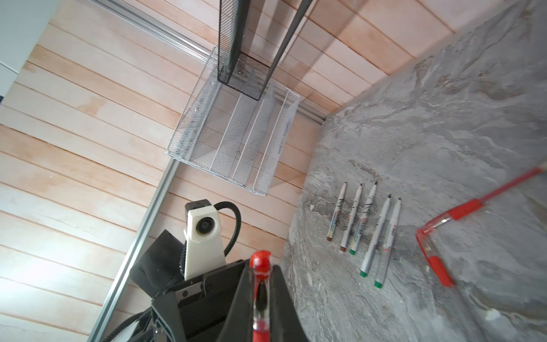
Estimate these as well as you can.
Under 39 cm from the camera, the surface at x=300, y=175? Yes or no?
no
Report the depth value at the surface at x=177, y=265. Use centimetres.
27.0 cm
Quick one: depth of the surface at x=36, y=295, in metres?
0.527 m
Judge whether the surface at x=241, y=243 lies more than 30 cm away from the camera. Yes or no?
yes
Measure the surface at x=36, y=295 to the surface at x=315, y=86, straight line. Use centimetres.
100.0 cm
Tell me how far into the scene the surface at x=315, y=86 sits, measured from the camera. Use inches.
24.9 in
